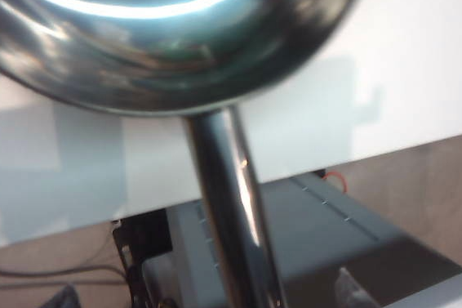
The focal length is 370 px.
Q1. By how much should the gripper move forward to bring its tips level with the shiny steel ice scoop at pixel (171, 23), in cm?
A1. About 8.2 cm.

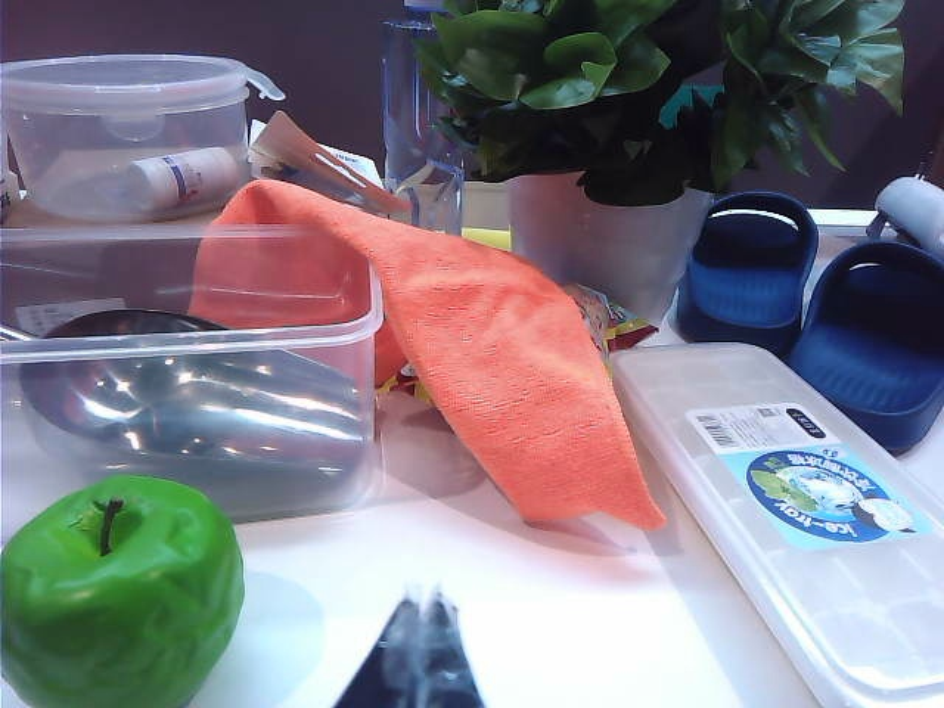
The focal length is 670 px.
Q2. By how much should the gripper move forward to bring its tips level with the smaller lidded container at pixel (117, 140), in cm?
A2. About 34.4 cm.

